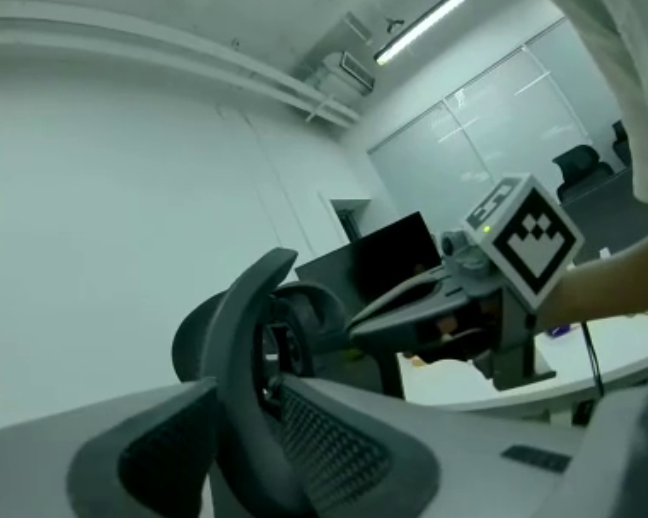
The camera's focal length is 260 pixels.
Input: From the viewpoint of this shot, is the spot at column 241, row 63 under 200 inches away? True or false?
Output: True
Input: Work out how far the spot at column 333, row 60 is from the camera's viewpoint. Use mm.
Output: 2700 millimetres from the camera.
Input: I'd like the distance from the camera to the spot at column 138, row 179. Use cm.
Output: Close to 107.2 centimetres.
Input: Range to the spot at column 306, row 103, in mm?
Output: Maybe 2790 millimetres.
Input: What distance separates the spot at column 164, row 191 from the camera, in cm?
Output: It's 117.8 centimetres away.
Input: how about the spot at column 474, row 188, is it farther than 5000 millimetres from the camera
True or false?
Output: False
